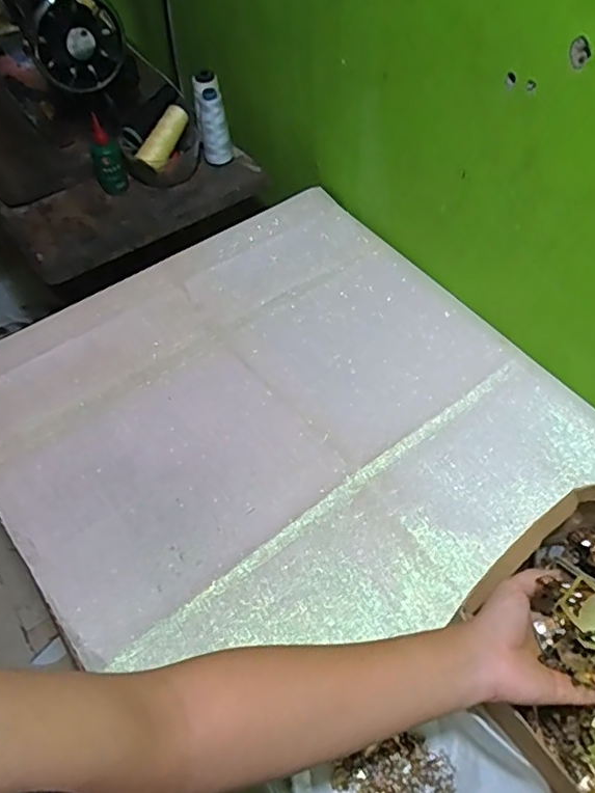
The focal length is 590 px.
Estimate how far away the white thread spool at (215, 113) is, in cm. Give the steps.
Opposite edges: (200, 71), (221, 166)
Actual span ≈ 15.4 cm
Span in the image = √((221 - 200)² + (166 - 71)²) = 97 px
Distance from the camera = focal length · actual span / span in the image = 590 · 15.4 / 97 = 93.7 cm
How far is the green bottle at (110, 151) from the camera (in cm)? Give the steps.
Opposite edges: (93, 112), (117, 195)
Actual span ≈ 13.0 cm
Span in the image = √((117 - 93)² + (195 - 112)²) = 86 px
Distance from the camera = focal length · actual span / span in the image = 590 · 13.0 / 86 = 89.2 cm
